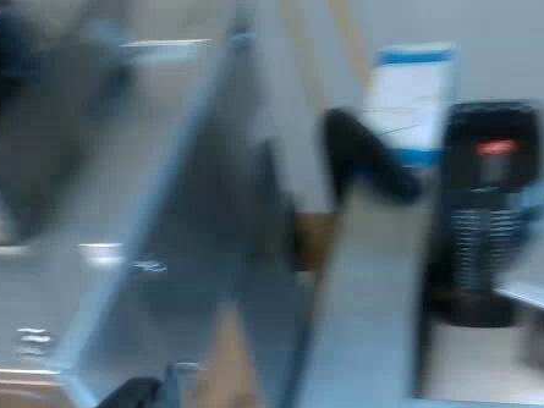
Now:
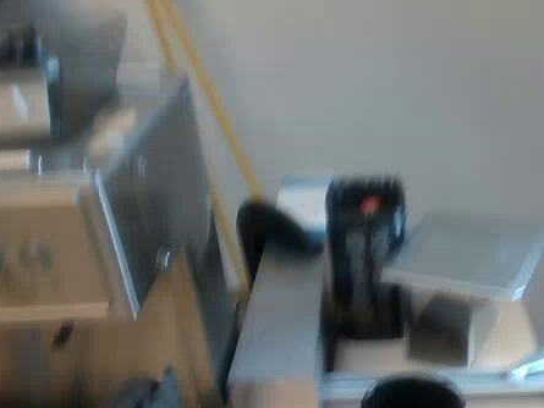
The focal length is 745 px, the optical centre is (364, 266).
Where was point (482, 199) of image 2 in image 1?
out of view
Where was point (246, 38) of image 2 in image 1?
out of view
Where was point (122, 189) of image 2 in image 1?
[120, 342]
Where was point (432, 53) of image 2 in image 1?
out of view
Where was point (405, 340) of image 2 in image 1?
[519, 329]
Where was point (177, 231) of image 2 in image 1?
[221, 292]
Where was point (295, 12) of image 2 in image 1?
out of view
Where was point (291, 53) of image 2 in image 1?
out of view
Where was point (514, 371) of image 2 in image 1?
out of view
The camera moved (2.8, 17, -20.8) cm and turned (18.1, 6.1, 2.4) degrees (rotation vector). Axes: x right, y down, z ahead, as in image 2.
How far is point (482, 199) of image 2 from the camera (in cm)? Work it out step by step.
Match in image 1: out of view, so can't triangulate
Depth by eye ≈ 119.3 cm
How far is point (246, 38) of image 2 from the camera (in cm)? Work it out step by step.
Match in image 1: out of view, so can't triangulate
Depth by eye ≈ 104.6 cm
